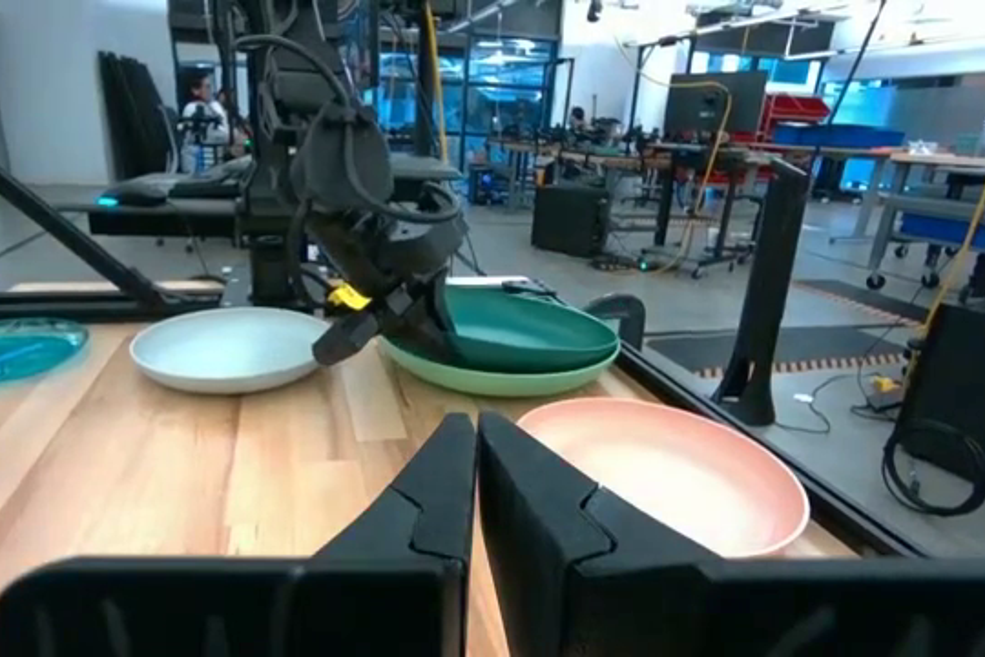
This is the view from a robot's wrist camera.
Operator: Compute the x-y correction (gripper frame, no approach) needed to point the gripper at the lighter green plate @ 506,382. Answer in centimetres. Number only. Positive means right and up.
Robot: [+5.9, -16.7]
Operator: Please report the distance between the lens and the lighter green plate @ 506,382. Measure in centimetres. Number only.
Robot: 51.6
